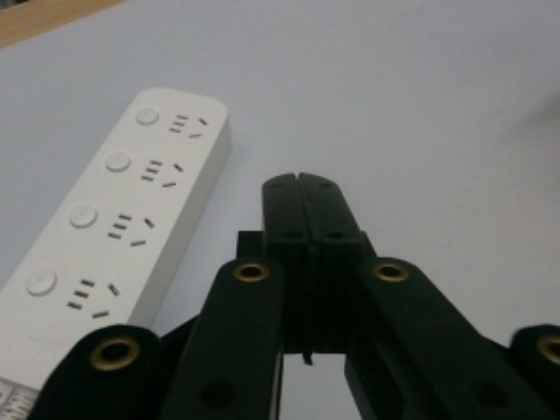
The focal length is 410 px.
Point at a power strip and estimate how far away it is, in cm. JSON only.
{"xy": [87, 284], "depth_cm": 21.3}
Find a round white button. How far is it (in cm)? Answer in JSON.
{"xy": [42, 280], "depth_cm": 20.8}
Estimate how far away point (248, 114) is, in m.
0.33
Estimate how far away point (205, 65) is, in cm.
36.1
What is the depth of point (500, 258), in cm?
25.8
